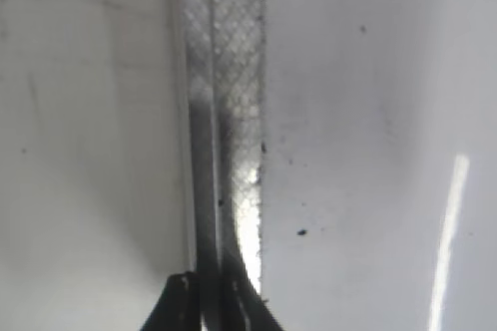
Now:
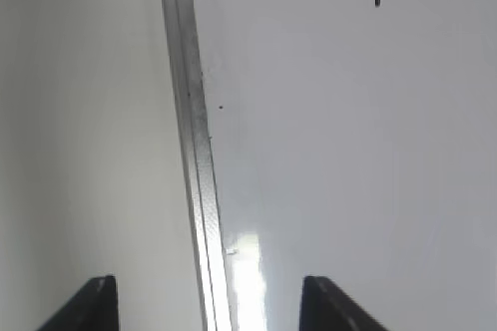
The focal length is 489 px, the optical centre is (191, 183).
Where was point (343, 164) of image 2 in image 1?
out of view
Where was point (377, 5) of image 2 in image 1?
out of view
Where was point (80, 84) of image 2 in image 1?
out of view
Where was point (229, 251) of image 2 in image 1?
out of view
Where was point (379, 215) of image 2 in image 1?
out of view
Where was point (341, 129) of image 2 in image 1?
out of view
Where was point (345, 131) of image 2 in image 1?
out of view
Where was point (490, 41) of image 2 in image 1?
out of view
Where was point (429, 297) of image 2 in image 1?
out of view
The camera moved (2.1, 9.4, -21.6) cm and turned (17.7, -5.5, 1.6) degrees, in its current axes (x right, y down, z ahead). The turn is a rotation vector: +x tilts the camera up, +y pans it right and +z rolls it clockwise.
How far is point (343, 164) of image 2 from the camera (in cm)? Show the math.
In image 1: out of view, so can't triangulate
Depth ≈ 33.7 cm
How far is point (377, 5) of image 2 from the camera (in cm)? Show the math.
In image 1: out of view, so can't triangulate
Depth ≈ 32.8 cm
